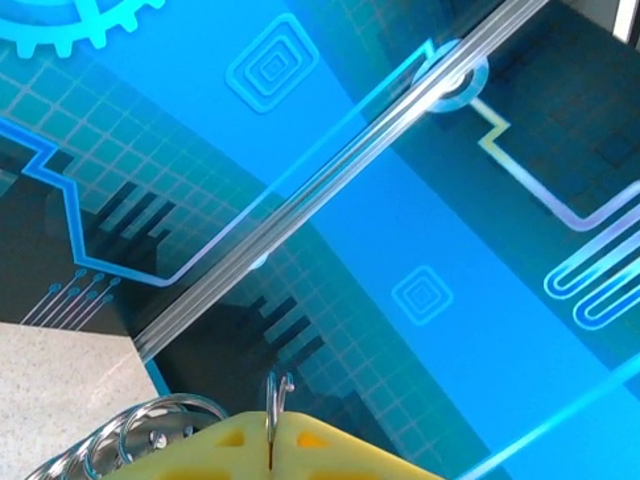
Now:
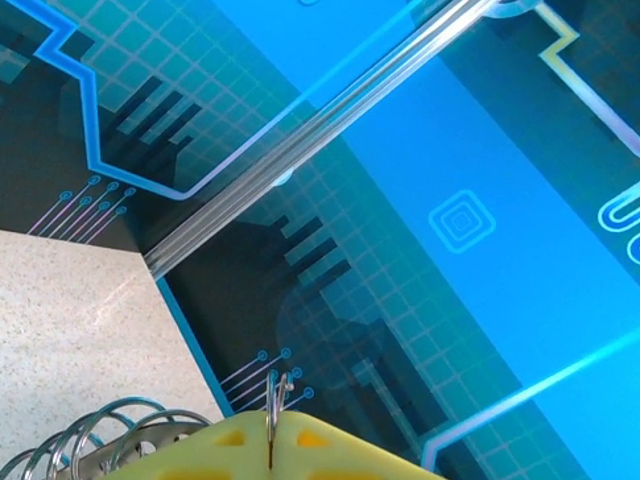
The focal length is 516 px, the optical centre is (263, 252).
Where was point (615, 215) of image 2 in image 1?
[559, 283]
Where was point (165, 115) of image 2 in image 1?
[142, 213]
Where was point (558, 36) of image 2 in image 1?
[493, 126]
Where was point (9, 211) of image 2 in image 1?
[3, 304]
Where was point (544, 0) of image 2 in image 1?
[477, 96]
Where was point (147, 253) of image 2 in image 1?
[136, 337]
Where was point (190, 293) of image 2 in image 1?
[178, 373]
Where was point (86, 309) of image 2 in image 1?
[74, 392]
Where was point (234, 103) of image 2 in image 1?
[206, 199]
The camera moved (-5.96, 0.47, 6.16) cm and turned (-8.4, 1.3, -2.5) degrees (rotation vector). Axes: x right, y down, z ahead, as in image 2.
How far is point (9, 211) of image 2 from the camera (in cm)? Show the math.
In image 1: (3, 304)
Lens distortion: small
With the camera's turn undone = (3, 304) rotated by (8.4, -1.3, 2.5) degrees = (-12, 217)
Shift in x = -12 − 9 = -21 px
Pixels from centre = -12 − 263 = -275 px
Depth = (focal length × move right − pixels from centre × move ahead) ÷ shift = (516 × (-5.96) − (-275) × 6.16) ÷ (-21) = (-3075.36 − (-1694)) ÷ (-21) = -1381.36 ÷ (-21) = 65.8 cm
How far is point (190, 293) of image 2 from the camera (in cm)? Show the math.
In image 1: (178, 373)
Lens distortion: small
With the camera's turn undone = (178, 373) rotated by (8.4, -1.3, 2.5) degrees = (164, 292)
Shift in x = 164 − 190 = -26 px
Pixels from centre = 164 − 263 = -99 px
Depth = (focal length × move right − pixels from centre × move ahead) ÷ shift = (516 × (-5.96) − (-99) × 6.16) ÷ (-26) = (-3075.36 − (-609.84)) ÷ (-26) = -2465.52 ÷ (-26) = 94.8 cm
